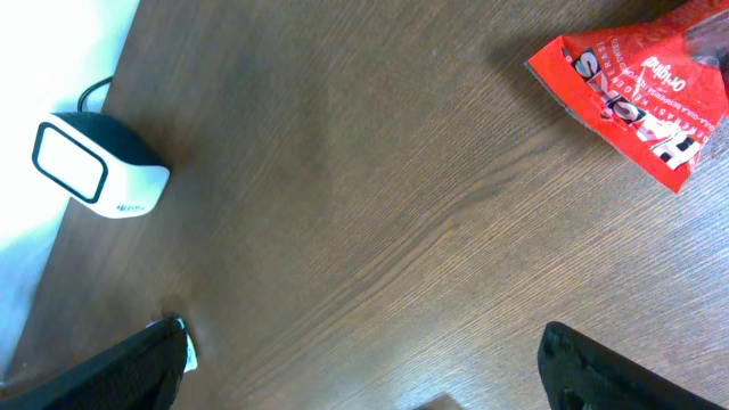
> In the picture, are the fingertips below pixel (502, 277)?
Yes.
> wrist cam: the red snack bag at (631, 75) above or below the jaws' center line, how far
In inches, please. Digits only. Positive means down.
-2.0
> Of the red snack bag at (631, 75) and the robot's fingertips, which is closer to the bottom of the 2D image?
The robot's fingertips.
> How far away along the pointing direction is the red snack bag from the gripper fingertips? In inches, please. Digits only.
5.9
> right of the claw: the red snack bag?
Yes.
